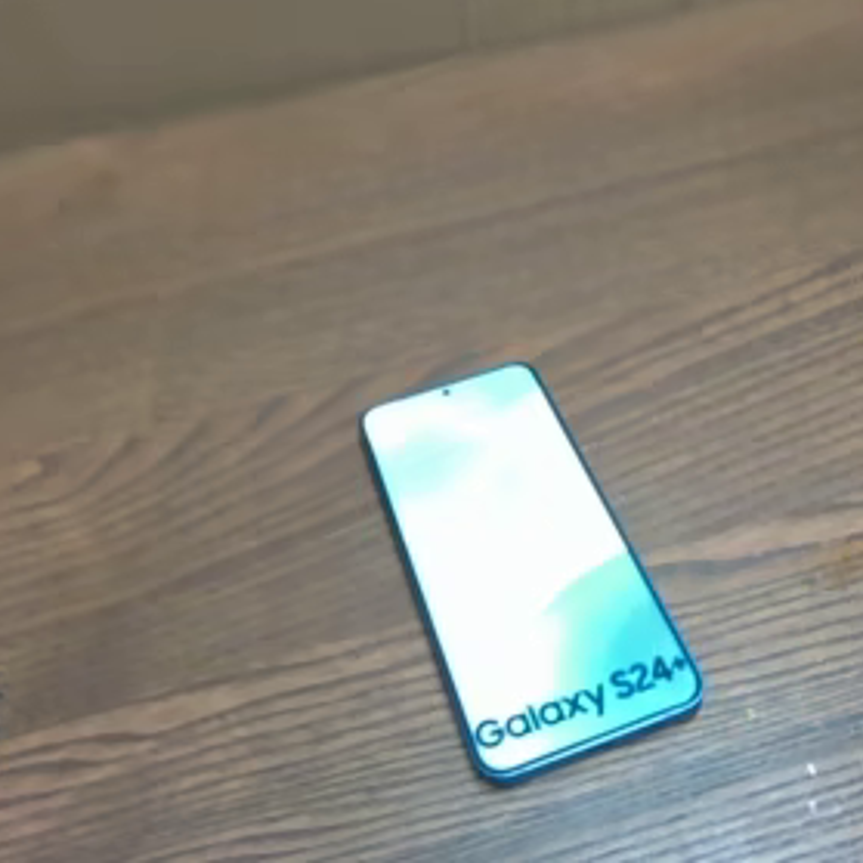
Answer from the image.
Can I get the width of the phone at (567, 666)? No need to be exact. 74 mm
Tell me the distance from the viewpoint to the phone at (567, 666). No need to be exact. 320 mm
